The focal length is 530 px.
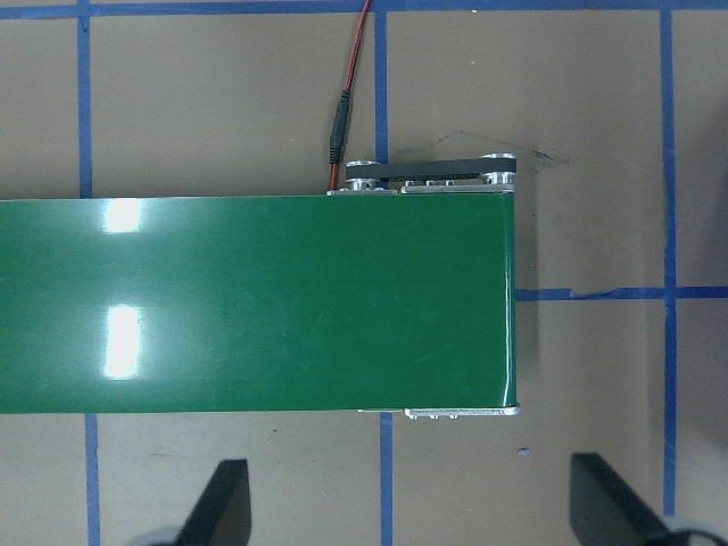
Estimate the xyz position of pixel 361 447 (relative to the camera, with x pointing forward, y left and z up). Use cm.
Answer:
(43.7, 0.8, -14.8)

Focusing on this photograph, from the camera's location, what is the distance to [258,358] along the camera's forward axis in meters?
0.368

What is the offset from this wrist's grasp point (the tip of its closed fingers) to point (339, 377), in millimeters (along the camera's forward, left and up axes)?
(209, 33, -15)

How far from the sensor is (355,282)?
1.210 ft

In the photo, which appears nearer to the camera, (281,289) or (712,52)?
(281,289)

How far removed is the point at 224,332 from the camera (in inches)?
14.46

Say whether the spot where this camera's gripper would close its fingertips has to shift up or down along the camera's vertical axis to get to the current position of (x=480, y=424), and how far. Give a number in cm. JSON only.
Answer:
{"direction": "down", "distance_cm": 6.9}

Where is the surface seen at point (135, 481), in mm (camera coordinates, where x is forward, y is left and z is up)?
(436, 195, -176)

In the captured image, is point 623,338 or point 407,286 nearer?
point 407,286

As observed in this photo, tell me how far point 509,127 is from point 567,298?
0.149m

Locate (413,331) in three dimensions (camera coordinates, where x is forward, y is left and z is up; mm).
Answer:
(370, -30, -44)

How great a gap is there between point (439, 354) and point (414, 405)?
0.040 metres

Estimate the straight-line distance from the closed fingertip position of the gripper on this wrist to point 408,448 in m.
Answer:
0.293

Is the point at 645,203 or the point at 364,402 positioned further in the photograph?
the point at 645,203

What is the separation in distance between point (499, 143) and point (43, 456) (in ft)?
1.501

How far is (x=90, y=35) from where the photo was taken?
427 millimetres

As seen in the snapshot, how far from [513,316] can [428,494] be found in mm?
176

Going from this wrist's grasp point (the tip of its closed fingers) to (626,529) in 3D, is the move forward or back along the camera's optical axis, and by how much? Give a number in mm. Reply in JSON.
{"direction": "back", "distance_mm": 46}

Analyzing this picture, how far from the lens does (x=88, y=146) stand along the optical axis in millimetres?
428

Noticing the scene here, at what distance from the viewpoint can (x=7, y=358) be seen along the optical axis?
0.364 metres

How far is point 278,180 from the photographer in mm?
431

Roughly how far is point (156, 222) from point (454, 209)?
208 millimetres

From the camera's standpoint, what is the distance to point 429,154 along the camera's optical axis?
433 millimetres

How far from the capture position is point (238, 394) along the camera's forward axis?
1.203 feet

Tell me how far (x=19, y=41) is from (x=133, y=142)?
124 mm
